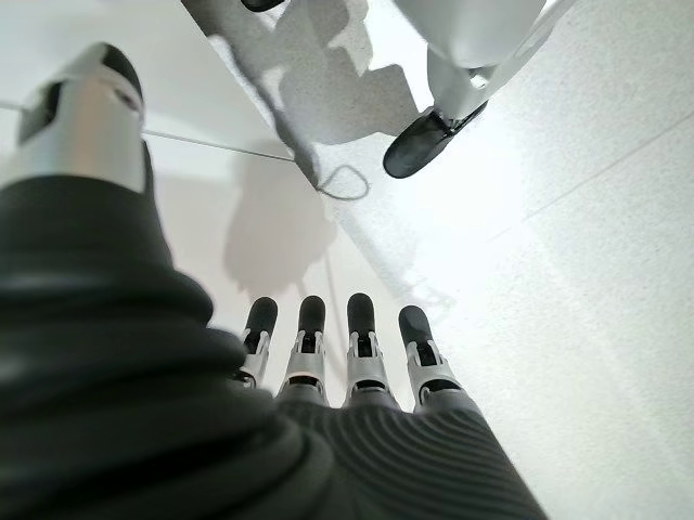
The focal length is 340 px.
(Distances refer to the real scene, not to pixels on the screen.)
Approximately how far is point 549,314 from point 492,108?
351 mm

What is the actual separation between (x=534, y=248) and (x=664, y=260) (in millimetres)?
188

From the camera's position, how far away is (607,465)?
0.609 metres

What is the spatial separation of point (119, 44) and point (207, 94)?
108 millimetres

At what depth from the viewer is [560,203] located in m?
0.549

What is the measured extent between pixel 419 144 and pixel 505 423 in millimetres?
513

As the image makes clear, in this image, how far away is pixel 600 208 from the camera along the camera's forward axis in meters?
0.543

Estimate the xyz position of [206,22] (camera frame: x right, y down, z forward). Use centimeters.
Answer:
(-18.9, -34.9, 56.1)

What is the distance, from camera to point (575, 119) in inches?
20.69

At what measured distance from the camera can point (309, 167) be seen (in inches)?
23.12

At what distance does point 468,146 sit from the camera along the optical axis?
21.69 inches

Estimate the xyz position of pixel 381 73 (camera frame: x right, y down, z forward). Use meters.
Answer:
(0.090, -0.263, 0.547)

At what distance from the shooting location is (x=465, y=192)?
0.564 meters

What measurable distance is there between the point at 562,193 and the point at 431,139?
0.229 metres

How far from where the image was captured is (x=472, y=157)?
1.814 feet

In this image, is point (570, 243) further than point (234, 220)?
Yes

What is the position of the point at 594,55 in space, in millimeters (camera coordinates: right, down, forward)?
(391, -266, 508)

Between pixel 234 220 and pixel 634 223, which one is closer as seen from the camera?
pixel 234 220

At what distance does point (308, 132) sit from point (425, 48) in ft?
0.716

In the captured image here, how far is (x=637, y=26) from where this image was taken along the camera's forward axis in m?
0.495

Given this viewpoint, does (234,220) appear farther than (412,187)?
No
